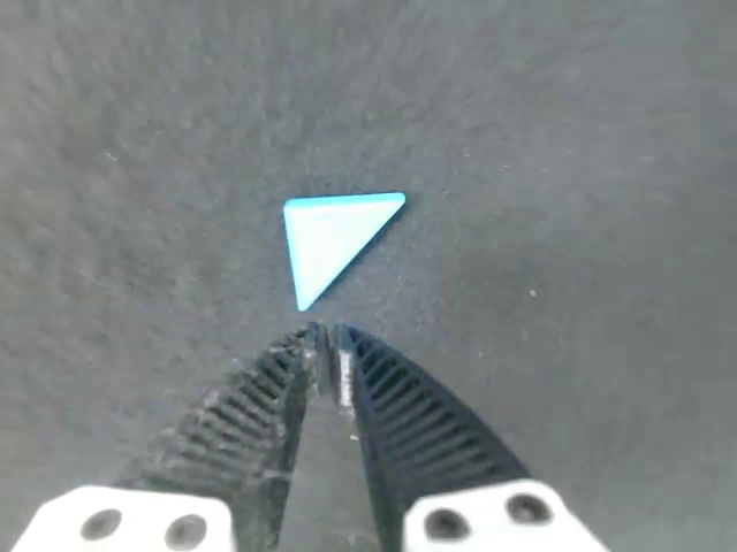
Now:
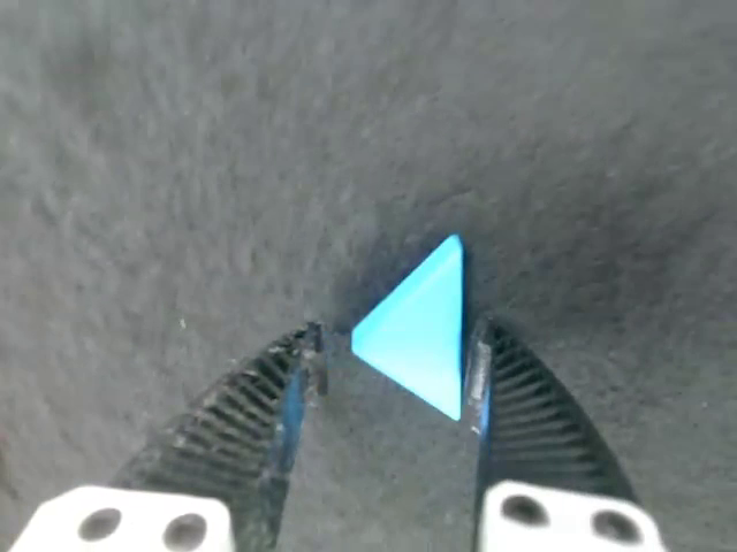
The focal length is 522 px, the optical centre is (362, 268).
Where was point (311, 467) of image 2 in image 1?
[161, 326]
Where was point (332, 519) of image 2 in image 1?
[159, 384]
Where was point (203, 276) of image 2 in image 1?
[140, 118]
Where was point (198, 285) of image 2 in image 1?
[133, 125]
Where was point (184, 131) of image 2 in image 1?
out of view
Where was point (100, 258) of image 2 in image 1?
[60, 69]
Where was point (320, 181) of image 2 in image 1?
[265, 78]
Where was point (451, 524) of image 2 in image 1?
hidden
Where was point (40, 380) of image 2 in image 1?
out of view
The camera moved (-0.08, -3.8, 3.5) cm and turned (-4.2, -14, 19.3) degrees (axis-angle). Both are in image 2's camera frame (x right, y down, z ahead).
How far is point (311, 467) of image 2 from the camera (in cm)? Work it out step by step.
Same point in image 1: (161, 326)
Lens distortion: small
With the camera's turn undone = (161, 326) rotated by (4.2, 14, -19.3) degrees = (318, 324)
Disparity in y = 324 − 467 = -143 px
Pixels from centre = 324 − 268 = 56 px
Depth = (focal length × move down − pixels from centre × move ahead) / disparity = (522 × (-3.8) − 56 × 3.5) / (-143) = (-1983.6 − 196) / (-143) = -2179.6 / (-143) = 15.2 cm
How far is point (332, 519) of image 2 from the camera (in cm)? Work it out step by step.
Same point in image 1: (159, 384)
Lens distortion: small
With the camera's turn undone = (159, 384) rotated by (4.2, 14, -19.3) degrees = (335, 376)
Disparity in y = 376 − 519 = -143 px
Pixels from centre = 376 − 268 = 108 px
Depth = (focal length × move down − pixels from centre × move ahead) / disparity = (522 × (-3.8) − 108 × 3.5) / (-143) = (-1983.6 − 378) / (-143) = -2361.6 / (-143) = 16.5 cm
